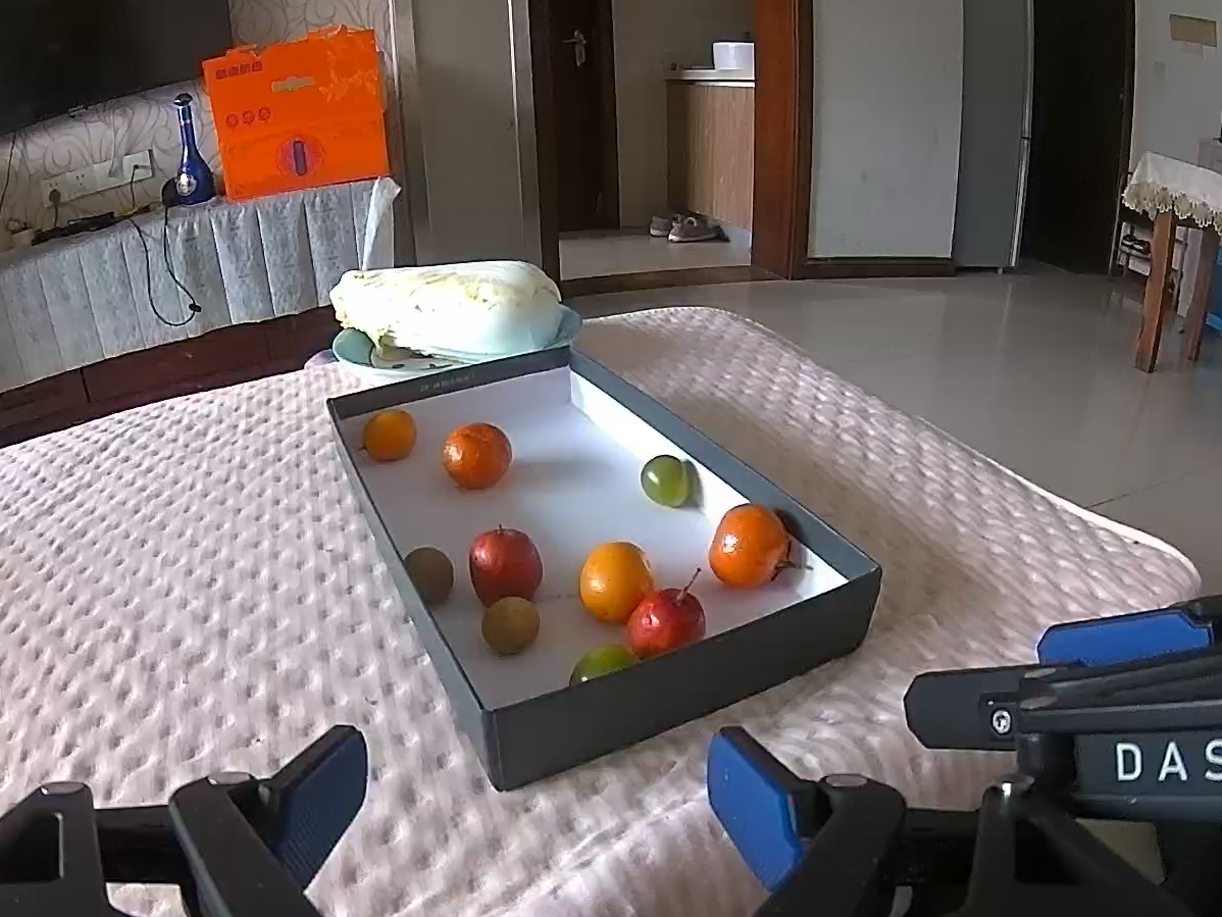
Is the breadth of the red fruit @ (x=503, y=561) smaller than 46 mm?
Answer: yes
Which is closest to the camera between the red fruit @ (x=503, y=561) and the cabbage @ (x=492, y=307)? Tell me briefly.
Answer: the red fruit
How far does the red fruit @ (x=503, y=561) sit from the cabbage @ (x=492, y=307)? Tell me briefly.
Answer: I get 289 mm.
